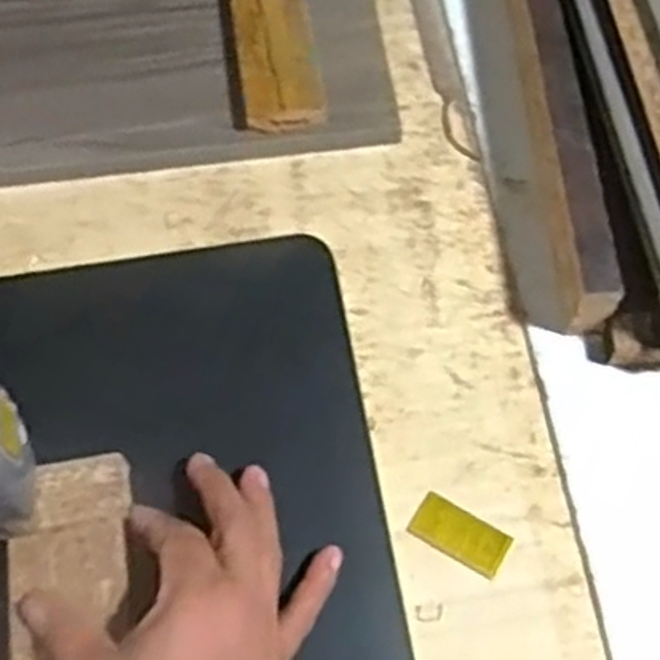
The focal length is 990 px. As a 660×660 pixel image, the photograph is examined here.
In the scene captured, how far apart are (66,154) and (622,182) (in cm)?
32.3

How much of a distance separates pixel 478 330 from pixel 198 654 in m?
0.234

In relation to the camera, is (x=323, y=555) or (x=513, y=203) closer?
(x=323, y=555)

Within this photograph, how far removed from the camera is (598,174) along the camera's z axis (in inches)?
20.87

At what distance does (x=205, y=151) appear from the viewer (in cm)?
58.8

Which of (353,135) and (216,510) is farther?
(353,135)

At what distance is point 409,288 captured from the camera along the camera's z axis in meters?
0.551

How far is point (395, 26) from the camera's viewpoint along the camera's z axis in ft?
2.085

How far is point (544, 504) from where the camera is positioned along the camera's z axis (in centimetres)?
49.9

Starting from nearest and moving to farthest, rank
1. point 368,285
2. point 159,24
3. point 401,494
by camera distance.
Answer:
point 401,494, point 368,285, point 159,24

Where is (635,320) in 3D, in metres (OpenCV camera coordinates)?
(0.163, -0.005, 0.520)

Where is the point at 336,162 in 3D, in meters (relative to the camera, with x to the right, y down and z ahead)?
(0.004, -0.100, 0.589)

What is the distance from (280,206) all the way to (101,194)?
10.4 centimetres

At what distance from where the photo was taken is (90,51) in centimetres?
61.5

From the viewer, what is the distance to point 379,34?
620mm

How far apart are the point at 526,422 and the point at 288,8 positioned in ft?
0.967

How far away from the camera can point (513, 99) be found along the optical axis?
0.604 meters

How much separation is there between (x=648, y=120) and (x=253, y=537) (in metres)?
0.289

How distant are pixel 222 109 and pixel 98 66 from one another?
0.278 ft

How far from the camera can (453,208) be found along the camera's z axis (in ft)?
1.882

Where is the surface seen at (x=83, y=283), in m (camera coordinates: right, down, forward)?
(-0.140, -0.027, 0.579)

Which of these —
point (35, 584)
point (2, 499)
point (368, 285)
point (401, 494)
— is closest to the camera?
point (2, 499)
